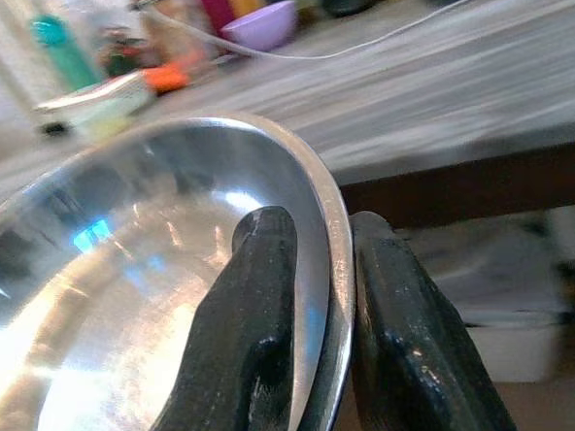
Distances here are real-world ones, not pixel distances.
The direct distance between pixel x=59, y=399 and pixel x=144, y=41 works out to 92.1 cm.
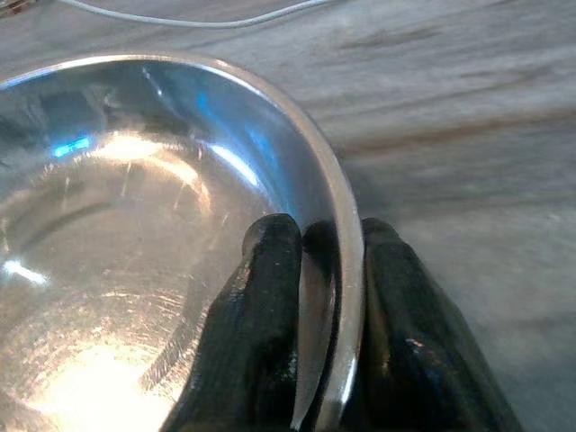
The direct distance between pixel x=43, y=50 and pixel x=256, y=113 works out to 20.6 cm.
